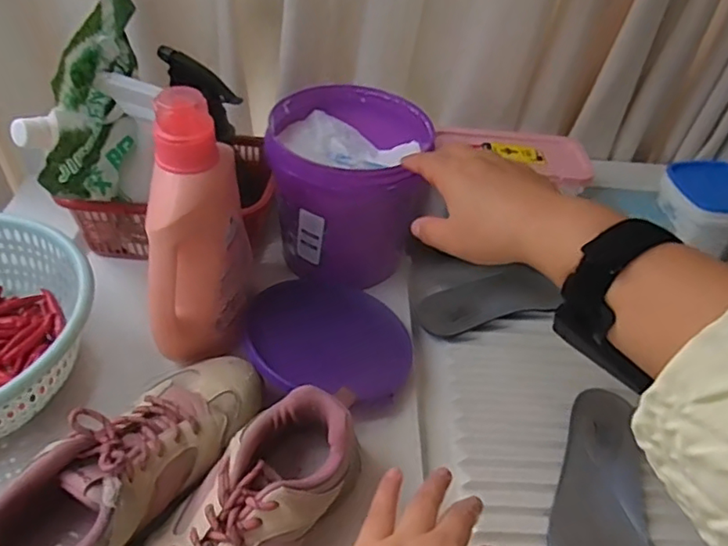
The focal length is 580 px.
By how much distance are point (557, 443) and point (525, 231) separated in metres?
0.267

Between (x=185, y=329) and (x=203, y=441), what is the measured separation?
9.9 cm

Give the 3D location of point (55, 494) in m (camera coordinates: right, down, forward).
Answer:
(-0.207, 0.149, 0.392)

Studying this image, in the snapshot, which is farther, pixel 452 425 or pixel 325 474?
pixel 452 425

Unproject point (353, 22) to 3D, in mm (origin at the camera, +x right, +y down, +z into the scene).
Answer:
(-12, -292, 680)

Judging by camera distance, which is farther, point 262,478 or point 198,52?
point 198,52

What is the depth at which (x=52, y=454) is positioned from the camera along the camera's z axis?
38.3 cm

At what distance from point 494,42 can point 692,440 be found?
0.557m

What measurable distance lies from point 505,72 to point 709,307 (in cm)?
48.6

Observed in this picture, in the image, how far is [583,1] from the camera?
2.084 feet

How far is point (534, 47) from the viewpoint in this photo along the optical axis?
0.671 metres

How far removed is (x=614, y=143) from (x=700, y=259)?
536 mm

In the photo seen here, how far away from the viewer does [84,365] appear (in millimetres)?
520

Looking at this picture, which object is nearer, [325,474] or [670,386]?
[670,386]

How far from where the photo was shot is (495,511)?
1.576 ft

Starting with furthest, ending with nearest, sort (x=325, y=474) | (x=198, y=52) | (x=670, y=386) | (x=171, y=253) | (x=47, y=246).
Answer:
1. (x=198, y=52)
2. (x=47, y=246)
3. (x=171, y=253)
4. (x=325, y=474)
5. (x=670, y=386)

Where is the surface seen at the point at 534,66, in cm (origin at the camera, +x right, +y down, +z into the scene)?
(20.0, -24.2, 68.5)

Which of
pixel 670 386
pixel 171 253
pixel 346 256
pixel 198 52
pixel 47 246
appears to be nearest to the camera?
pixel 670 386

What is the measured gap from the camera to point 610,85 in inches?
28.05

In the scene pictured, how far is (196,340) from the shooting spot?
0.500 meters

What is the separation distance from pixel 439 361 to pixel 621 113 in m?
0.416

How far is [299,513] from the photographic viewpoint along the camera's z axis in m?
0.385

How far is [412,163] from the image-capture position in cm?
43.6
